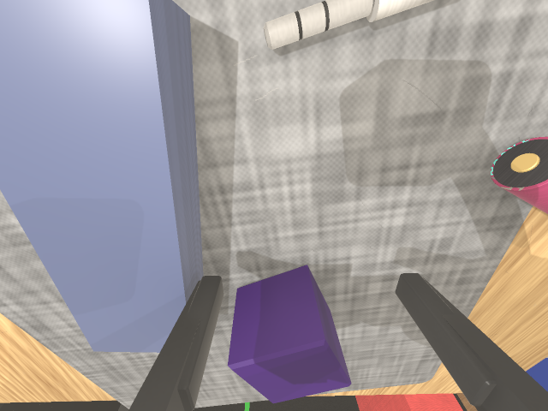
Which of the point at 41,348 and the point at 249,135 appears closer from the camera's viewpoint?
the point at 249,135

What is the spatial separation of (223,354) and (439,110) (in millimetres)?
195

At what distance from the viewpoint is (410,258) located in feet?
0.381

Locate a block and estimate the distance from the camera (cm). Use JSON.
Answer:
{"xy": [104, 159], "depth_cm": 5.5}

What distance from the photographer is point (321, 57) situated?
6.8 cm

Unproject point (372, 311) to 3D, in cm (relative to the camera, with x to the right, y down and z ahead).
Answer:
(6.5, 7.0, 14.0)

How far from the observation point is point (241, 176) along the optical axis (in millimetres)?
87

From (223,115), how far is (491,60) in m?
0.091

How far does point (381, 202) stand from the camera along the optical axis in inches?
3.82

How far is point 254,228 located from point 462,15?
0.102 m

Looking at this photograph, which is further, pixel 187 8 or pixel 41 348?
pixel 41 348

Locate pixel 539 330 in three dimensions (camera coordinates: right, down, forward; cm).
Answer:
(20.4, 9.6, 16.4)

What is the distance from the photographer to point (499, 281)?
0.429ft

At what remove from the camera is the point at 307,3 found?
0.201 feet

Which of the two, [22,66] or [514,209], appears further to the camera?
[514,209]

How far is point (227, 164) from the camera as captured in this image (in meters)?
0.085

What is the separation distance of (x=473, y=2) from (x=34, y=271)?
0.687 ft

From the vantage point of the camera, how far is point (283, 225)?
10.1 centimetres
